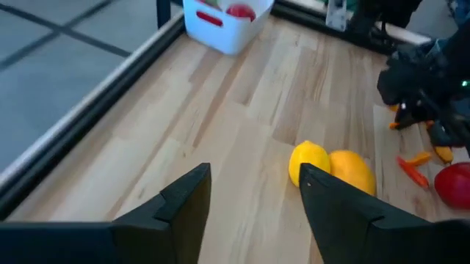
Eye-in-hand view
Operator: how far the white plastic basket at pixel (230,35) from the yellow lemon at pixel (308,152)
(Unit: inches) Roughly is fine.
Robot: Measured in 3D, the distance from the white plastic basket at pixel (230,35) to the yellow lemon at pixel (308,152) is 10 inches.
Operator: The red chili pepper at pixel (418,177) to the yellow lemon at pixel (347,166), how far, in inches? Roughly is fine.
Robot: distance from the red chili pepper at pixel (418,177) to the yellow lemon at pixel (347,166) is roughly 6 inches
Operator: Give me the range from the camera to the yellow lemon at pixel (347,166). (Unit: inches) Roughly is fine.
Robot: The distance between the lens and the yellow lemon at pixel (347,166) is 12 inches.
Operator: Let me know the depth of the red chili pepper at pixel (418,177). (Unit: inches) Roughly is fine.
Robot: The red chili pepper at pixel (418,177) has a depth from the camera of 14 inches.
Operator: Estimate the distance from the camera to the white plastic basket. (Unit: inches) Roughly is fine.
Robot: The white plastic basket is at a depth of 17 inches.
